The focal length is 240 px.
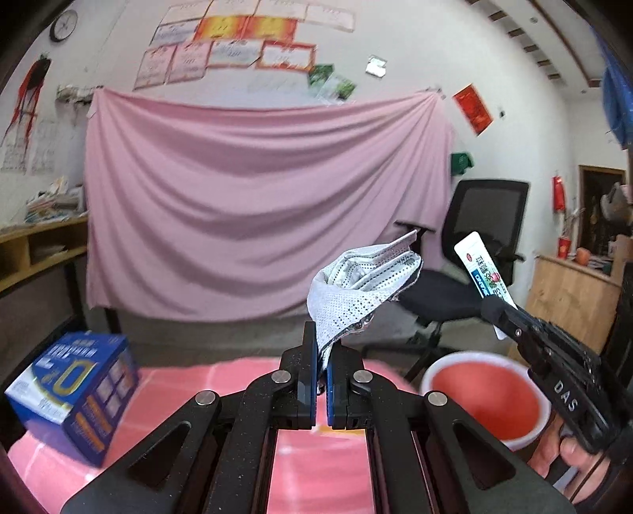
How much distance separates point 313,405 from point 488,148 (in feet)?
6.20

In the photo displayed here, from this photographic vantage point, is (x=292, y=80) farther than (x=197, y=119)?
Yes

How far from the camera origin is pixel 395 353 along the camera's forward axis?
1.11 m

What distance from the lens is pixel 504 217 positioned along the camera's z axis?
2.472 ft

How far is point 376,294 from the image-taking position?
0.10m

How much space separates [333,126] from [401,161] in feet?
1.25

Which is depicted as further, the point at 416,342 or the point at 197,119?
the point at 416,342

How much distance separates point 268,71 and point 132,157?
29.05 inches

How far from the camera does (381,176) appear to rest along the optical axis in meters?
1.09

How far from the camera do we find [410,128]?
1.05 m

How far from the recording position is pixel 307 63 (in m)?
0.89

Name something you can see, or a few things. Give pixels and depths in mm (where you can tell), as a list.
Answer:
- blue carton (75, 395)
- crumpled white perforated wrapper (364, 285): 115 mm
- black office chair (443, 294): 744 mm

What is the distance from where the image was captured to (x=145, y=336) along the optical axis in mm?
1037

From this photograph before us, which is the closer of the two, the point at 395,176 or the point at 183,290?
the point at 183,290

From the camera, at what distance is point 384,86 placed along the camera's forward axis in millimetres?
1002

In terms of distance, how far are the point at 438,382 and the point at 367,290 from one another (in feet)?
1.37

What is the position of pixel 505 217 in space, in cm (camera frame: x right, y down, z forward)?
(75.7, -20.0, 75.1)

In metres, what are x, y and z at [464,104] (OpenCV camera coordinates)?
(0.982, -1.086, 1.124)
